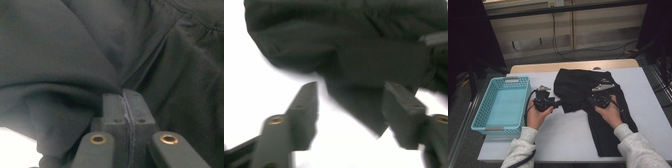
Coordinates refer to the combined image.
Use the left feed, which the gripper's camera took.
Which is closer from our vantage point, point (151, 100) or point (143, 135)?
point (143, 135)

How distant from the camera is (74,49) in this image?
11.5 cm

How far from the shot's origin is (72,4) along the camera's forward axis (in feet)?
0.62

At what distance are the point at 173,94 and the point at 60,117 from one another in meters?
0.07

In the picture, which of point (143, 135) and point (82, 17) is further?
point (82, 17)

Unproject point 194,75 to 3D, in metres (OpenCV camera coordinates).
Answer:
(0.053, -0.005, 0.137)

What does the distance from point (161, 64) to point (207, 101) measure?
3.7 centimetres

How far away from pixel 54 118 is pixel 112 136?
39mm

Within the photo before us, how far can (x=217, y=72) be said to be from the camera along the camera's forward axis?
13.8cm

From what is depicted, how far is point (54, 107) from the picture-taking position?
10.2cm

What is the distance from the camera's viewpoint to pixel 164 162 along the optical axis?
6.1cm

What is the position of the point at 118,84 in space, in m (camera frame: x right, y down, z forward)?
(0.003, 0.000, 0.123)

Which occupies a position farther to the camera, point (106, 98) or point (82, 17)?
point (82, 17)

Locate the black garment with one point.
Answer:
(195,66)

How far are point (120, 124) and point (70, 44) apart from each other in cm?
6.0

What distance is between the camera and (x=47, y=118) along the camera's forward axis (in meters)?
0.10

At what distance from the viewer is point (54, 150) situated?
0.09 metres

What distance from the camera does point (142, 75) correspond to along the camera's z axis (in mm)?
143
